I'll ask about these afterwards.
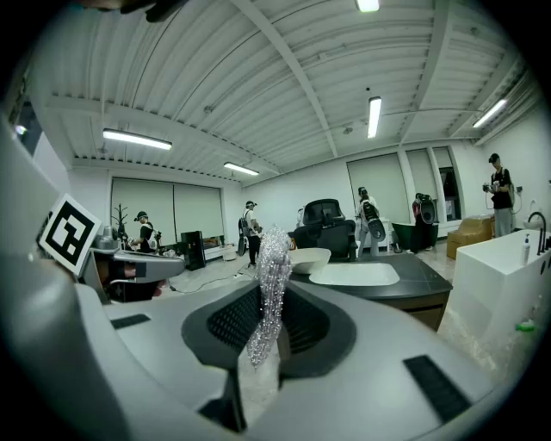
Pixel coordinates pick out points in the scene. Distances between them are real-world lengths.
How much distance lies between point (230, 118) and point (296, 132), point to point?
4.5 ft

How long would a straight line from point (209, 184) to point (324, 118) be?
12.7 ft

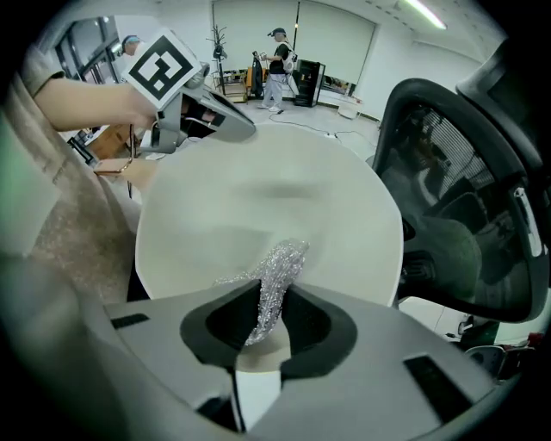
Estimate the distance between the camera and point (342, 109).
7.5 ft

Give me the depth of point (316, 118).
7.0 ft

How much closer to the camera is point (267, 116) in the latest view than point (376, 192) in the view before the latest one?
3.1 ft

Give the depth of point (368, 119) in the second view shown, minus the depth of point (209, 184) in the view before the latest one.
-5.5 ft

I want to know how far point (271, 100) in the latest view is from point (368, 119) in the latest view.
8.3 ft

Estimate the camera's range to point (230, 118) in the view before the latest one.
6.0 ft

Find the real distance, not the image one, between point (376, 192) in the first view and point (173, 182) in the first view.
19.2 ft

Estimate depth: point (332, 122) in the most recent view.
6.8 ft

